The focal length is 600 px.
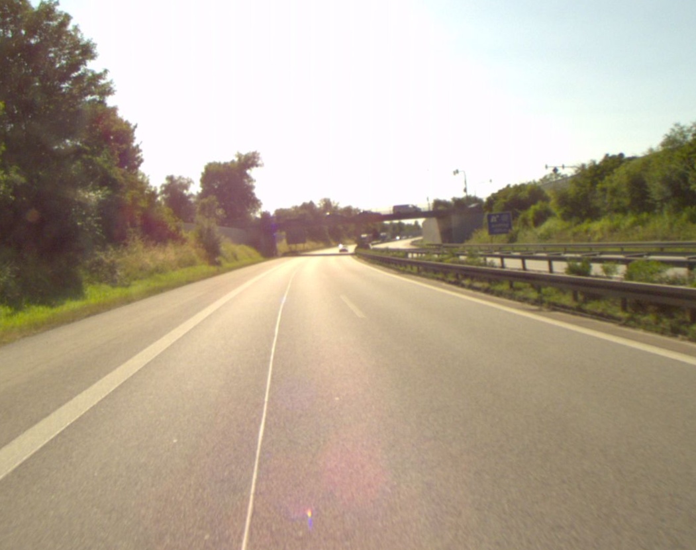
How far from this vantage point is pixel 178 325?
12956 millimetres

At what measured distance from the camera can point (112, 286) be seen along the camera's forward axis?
88.8ft

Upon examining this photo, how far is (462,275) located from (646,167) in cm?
3034

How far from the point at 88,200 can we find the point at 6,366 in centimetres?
1809

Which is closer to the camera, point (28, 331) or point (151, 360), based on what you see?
point (151, 360)

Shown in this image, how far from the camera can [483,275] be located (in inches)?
763

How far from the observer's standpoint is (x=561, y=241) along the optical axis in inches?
2150

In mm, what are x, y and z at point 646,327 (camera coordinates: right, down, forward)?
(5118, 898, 11353)

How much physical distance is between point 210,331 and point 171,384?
4.72 metres

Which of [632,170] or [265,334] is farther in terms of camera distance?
[632,170]

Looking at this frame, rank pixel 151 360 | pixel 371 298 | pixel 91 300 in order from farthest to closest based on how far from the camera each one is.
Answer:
1. pixel 91 300
2. pixel 371 298
3. pixel 151 360

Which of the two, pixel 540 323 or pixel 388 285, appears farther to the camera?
pixel 388 285

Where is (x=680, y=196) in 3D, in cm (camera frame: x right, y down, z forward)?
(2068, -506, 4108)

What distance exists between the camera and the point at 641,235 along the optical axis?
4252 cm

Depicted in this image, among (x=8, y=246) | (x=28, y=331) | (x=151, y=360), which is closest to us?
(x=151, y=360)

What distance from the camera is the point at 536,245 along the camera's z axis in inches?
2022

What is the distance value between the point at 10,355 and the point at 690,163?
41655 mm

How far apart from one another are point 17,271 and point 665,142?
41.8m

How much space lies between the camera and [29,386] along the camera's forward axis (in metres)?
7.17

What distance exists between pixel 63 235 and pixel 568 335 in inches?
844

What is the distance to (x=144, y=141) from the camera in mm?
43174

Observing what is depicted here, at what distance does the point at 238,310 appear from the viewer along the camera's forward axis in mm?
15987

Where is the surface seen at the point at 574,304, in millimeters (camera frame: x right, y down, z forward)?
(4892, 628, 14163)
